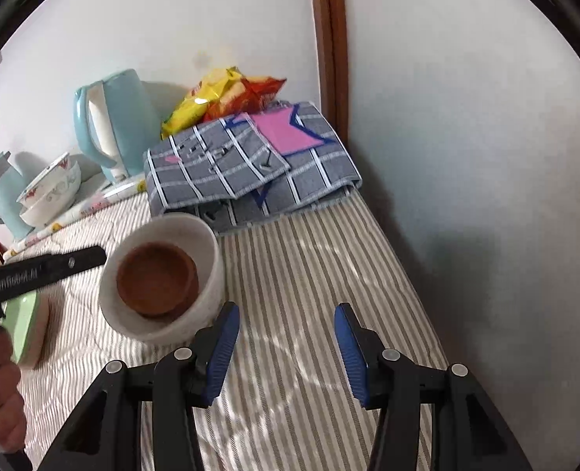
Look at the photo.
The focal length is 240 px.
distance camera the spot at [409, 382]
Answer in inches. 2.3 in
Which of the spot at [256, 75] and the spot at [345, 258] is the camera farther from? the spot at [256, 75]
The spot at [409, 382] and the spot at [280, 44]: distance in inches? 22.1 in
